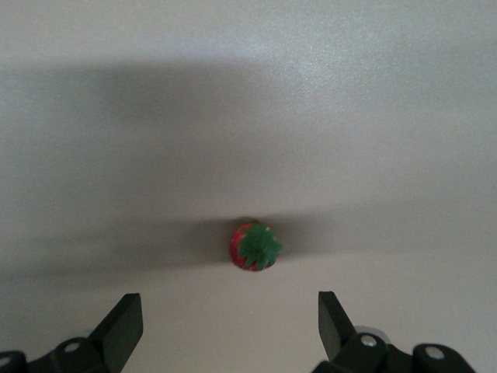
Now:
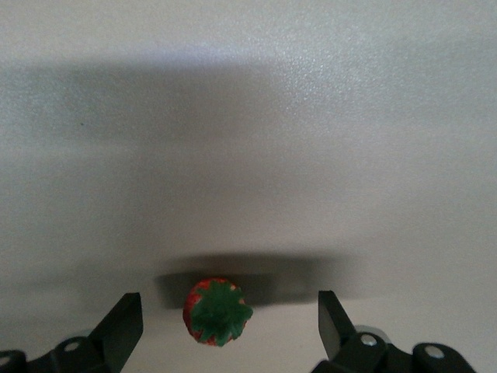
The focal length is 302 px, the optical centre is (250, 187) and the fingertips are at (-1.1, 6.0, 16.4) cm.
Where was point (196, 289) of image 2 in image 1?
[239, 229]
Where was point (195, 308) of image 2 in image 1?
[241, 241]
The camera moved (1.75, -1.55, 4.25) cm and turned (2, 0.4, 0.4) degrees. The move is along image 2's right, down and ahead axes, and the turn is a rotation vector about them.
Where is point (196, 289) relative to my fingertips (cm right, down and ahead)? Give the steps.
In image 1: (239, 229)
Lens distortion: small
Corrected for the turn = (239, 229) rotated by (-2, -0.4, -0.4) degrees = (237, 240)
Shift in y = 240 - 289 = -49 px
Pixels from centre = 240 - 187 = 53 px
Depth = (focal length × move down - pixels from centre × move ahead) / shift = (302 × (-1.55) - 53 × 4.25) / (-49) = (-468.1 - 225.25) / (-49) = -693.35 / (-49) = 14.2 cm
Right of the camera = (x - centre x) × depth / focal length = (196 - 250) × 14.2 / 302 = -2.5 cm
Down from the camera = (y - centre y) × depth / focal length = (289 - 187) × 14.2 / 302 = 4.8 cm
Offset = (right, down, depth) - fingertips = (-2.5, 4.8, 14.2) - (-1.1, 6.0, 16.4) = (-1.4, -1.2, -2.2) cm
Between the fingers? maybe
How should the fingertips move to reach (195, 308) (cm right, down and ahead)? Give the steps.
In image 1: (241, 241)
Lens distortion: small
Corrected for the turn = (241, 241) rotated by (-2, -0.4, -0.4) degrees = (239, 252)
Shift in y = 252 - 308 = -56 px
Pixels from centre = 252 - 187 = 65 px
Depth = (focal length × move down - pixels from centre × move ahead) / shift = (302 × (-1.55) - 65 × 4.25) / (-56) = (-468.1 - 276.25) / (-56) = -744.35 / (-56) = 13.3 cm
Right of the camera = (x - centre x) × depth / focal length = (195 - 250) × 13.3 / 302 = -2.4 cm
Down from the camera = (y - centre y) × depth / focal length = (308 - 187) × 13.3 / 302 = 5.3 cm
Offset = (right, down, depth) - fingertips = (-2.4, 5.3, 13.3) - (-1.1, 6.0, 16.4) = (-1.3, -0.7, -3.1) cm
Between the fingers? maybe
